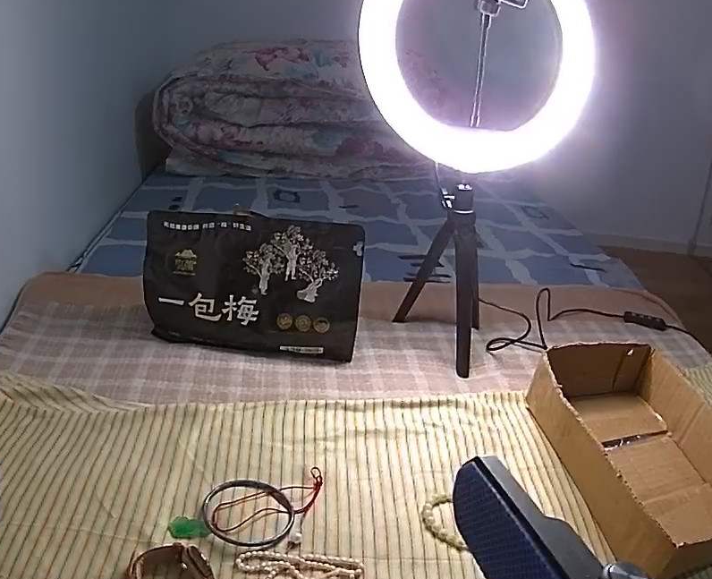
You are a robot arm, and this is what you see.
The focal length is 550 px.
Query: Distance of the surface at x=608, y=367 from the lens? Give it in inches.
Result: 22.4 inches or so.
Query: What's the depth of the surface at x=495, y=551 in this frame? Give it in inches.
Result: The camera is 3.7 inches from the surface at x=495, y=551.
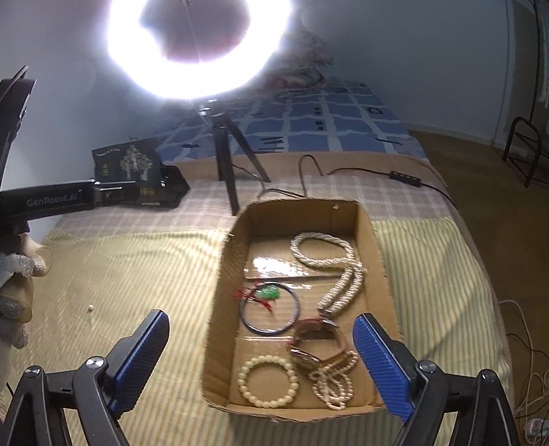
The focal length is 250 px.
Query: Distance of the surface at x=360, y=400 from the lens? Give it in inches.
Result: 7.6 inches or so.
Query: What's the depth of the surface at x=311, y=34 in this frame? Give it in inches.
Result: The camera is 33.4 inches from the surface at x=311, y=34.
